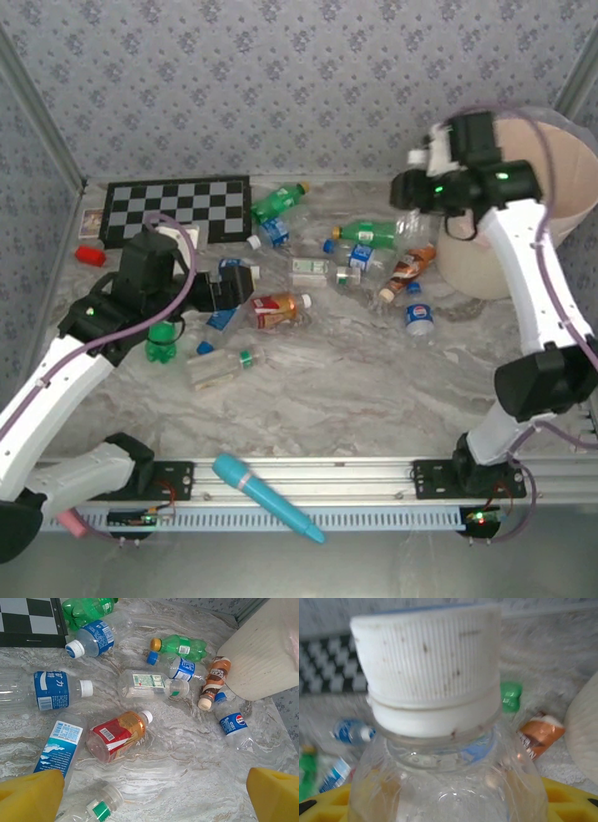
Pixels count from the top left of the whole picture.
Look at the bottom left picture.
- fingertips to the red-labelled bottle near [116, 735]: 212 millimetres
